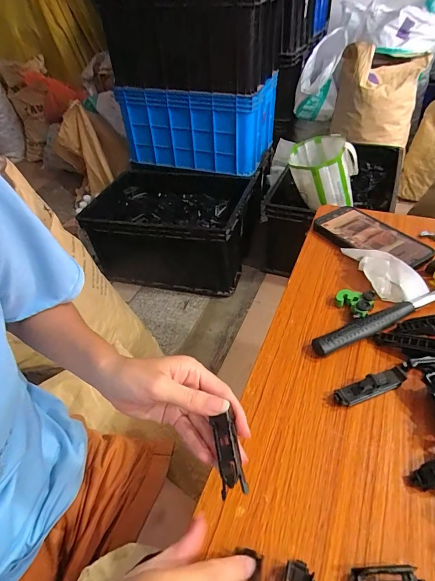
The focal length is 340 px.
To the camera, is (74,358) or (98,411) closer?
(74,358)

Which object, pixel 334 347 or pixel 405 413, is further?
pixel 334 347

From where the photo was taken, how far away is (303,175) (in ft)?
3.636

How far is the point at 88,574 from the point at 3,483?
121 millimetres

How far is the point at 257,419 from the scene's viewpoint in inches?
12.85

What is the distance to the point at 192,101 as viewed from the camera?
4.437ft

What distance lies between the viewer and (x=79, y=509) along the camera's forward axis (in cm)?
42.1

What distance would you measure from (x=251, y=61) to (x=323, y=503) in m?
1.434

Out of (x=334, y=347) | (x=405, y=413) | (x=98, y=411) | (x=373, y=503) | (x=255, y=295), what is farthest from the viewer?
(x=255, y=295)

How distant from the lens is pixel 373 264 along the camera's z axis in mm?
424

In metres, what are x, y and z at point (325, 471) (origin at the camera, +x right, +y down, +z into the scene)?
(0.092, 0.155, 0.288)

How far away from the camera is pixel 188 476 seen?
560 millimetres

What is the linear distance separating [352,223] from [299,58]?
5.939 ft

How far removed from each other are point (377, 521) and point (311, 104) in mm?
2122

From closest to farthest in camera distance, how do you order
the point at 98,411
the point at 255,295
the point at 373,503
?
the point at 373,503, the point at 98,411, the point at 255,295

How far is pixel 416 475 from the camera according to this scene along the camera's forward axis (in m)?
0.275

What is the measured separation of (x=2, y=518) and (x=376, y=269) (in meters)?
0.493

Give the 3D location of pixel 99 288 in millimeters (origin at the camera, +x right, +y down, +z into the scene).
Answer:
(-305, -4, 876)

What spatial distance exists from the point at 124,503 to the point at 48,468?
0.336 ft

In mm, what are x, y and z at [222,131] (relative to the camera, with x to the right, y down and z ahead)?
(20, -654, 1393)

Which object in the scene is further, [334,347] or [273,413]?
[334,347]

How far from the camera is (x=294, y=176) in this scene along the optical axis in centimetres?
116.0

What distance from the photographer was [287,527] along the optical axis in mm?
262
